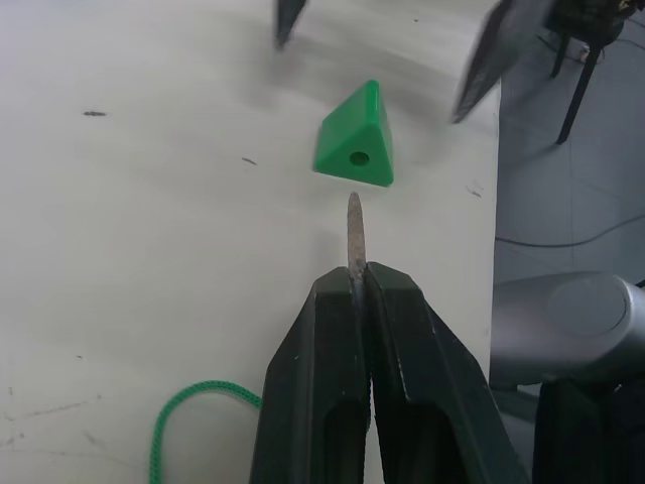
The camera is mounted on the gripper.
More than 30 cm between the camera and the green block at <355, 140>? Answer yes or no.
No.
Which is the far one, the surface at <406, 137> or the surface at <269, 182>?
The surface at <406, 137>.
What depth would a depth sensor at the camera report for the surface at <464, 307>?
About 13.7 cm.
Which object has the greater depth, the surface at <290, 143> or the surface at <201, 211>?
The surface at <290, 143>.
What's the camera's distance to the surface at <389, 341>?
About 6.6 cm.
